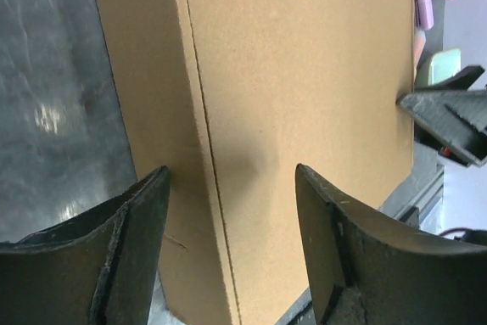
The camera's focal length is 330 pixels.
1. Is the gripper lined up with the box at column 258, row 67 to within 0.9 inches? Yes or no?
no
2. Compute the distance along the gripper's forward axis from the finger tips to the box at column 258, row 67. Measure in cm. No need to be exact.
4 centimeters
